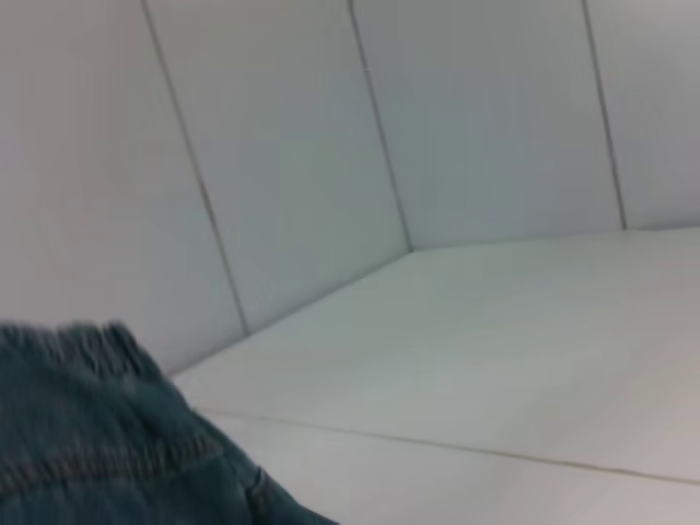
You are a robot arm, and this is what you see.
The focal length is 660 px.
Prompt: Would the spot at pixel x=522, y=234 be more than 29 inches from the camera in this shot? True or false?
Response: true

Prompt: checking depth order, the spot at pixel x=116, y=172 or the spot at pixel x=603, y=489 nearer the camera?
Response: the spot at pixel x=603, y=489

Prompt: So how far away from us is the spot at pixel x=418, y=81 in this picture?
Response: 40.2 inches

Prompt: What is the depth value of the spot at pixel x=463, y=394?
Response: 22.6 inches

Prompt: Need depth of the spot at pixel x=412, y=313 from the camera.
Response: 33.0 inches

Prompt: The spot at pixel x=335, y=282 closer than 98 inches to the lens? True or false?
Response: true

